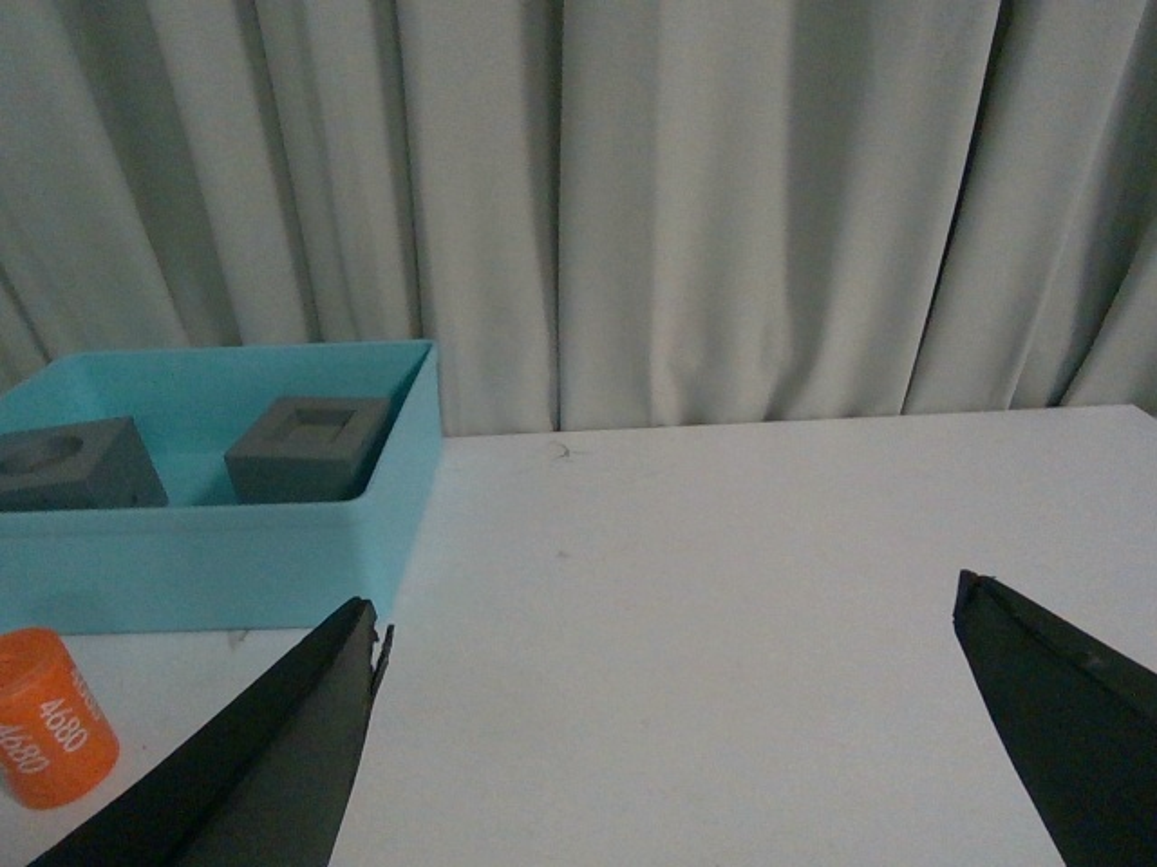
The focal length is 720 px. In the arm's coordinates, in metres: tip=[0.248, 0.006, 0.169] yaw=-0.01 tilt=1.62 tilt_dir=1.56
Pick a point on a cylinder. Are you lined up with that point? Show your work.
Cylinder: at (49, 717)
Where the gripper would land if it went straight down: below the picture
Gap right in the picture: about -0.268 m
Gap up in the picture: about 0.162 m
Picture right, in the arm's axes = (cos(yaw), sin(yaw)) = (cos(-0.01), sin(-0.01)) = (1.000, -0.010)
Picture up, in the arm's axes = (-sin(yaw), cos(yaw)) = (0.010, 1.000)
Move = gap right * picture right + gap up * picture up = -0.268 * (1.000, -0.010) + 0.162 * (0.010, 1.000) = (-0.266, 0.165) m
Goal = tip + move = (0.248, 0.006) + (-0.266, 0.165) = (-0.018, 0.171) m
Length of the move = sqrt((-0.266)^2 + 0.165^2) = 0.313 m
Lined up (within 0.02 m)? 0.313 >= 0.02, so no
